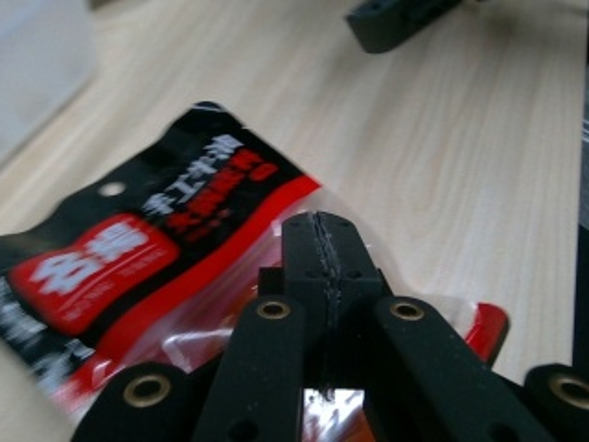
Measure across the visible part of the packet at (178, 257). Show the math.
True size ≈ 11.1 cm
Edge pixels: (20, 358), (308, 175)
Size in the image = √((308 − 20)² + (358 − 175)²) = 341 px
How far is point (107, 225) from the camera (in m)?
0.136
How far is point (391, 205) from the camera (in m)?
0.169
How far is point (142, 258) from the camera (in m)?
0.126
